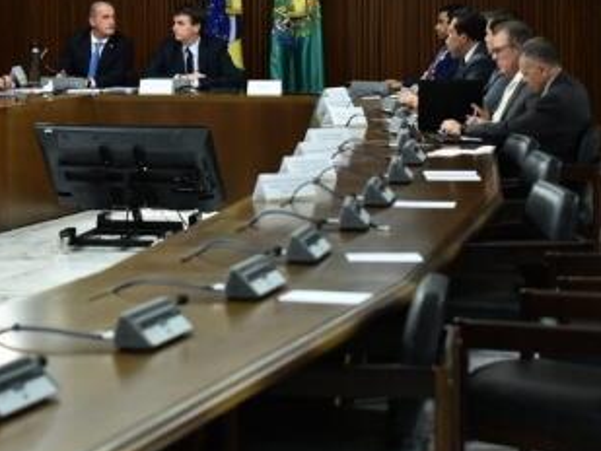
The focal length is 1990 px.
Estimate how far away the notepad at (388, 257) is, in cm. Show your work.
Edges: (345, 257), (423, 258)
Real size ≈ 20.9 cm
Size in pixels = √((423 - 345)² + (258 - 257)²) = 78 px
Distance from the camera = focal length · real size / size in pixels = 1990 · 20.9 / 78 = 533.2 cm
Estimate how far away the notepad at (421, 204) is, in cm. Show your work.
Edges: (393, 204), (456, 205)
Real size ≈ 20.7 cm
Size in pixels = √((456 - 393)² + (205 - 204)²) = 63 px
Distance from the camera = focal length · real size / size in pixels = 1990 · 20.7 / 63 = 653.9 cm
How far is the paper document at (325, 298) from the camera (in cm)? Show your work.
Edges: (279, 295), (368, 299)
Real size ≈ 21.0 cm
Size in pixels = √((368 - 279)² + (299 - 295)²) = 89 px
Distance from the camera = focal length · real size / size in pixels = 1990 · 21.0 / 89 = 469.6 cm
